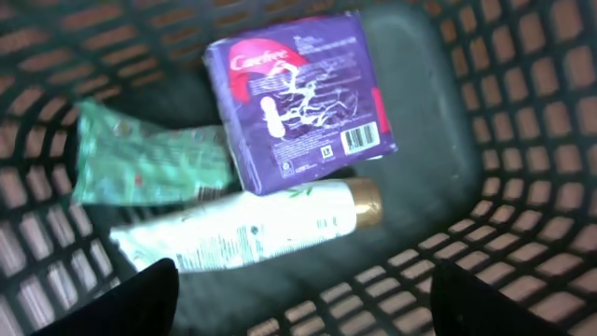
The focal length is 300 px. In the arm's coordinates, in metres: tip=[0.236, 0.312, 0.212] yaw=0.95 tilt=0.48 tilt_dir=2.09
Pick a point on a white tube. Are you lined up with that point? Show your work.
White tube: at (242, 228)
Going straight down, the gripper lands at: (257, 206)
Error right in the image ≈ -0.012 m
Error up in the image ≈ -0.018 m
Image right, in the arm's axes = (cos(yaw), sin(yaw)) = (cos(0.95), sin(0.95)) = (0.582, 0.813)
Image up, in the arm's axes = (-sin(yaw), cos(yaw)) = (-0.813, 0.582)
Move = error right · image right + error up · image up = -0.012 · (0.582, 0.813) + (-0.018) · (-0.813, 0.582) = (0.008, -0.020) m
Target = tip + move = (0.236, 0.312) + (0.008, -0.020) = (0.244, 0.292) m
Length of the move = √(0.008² + (-0.020)²) = 0.022 m
Lined up (within 0.02 m)? 0.022 ≥ 0.02, so no
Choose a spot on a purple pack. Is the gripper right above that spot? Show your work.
Purple pack: at (298, 98)
Going straight down, the gripper lands at: (257, 206)
Error right in the image ≈ 0.027 m
Error up in the image ≈ 0.083 m
Image right, in the arm's axes = (cos(yaw), sin(yaw)) = (cos(0.95), sin(0.95)) = (0.582, 0.813)
Image up, in the arm's axes = (-sin(yaw), cos(yaw)) = (-0.813, 0.582)
Move = error right · image right + error up · image up = 0.027 · (0.582, 0.813) + 0.083 · (-0.813, 0.582) = (-0.052, 0.070) m
Target = tip + move = (0.236, 0.312) + (-0.052, 0.070) = (0.184, 0.382) m
Length of the move = √((-0.052)² + 0.070²) = 0.087 m
Lined up (within 0.02 m)? 0.087 ≥ 0.02, so no
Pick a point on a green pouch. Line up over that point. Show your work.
Green pouch: at (150, 162)
Going straight down, the gripper lands at: (257, 206)
Error right in the image ≈ -0.083 m
Error up in the image ≈ 0.034 m
Image right, in the arm's axes = (cos(yaw), sin(yaw)) = (cos(0.95), sin(0.95)) = (0.582, 0.813)
Image up, in the arm's axes = (-sin(yaw), cos(yaw)) = (-0.813, 0.582)
Move = error right · image right + error up · image up = -0.083 · (0.582, 0.813) + 0.034 · (-0.813, 0.582) = (-0.076, -0.048) m
Target = tip + move = (0.236, 0.312) + (-0.076, -0.048) = (0.160, 0.264) m
Length of the move = √((-0.076)² + (-0.048)²) = 0.090 m
Lined up to begin with (within 0.02 m)? 0.090 ≥ 0.02, so no
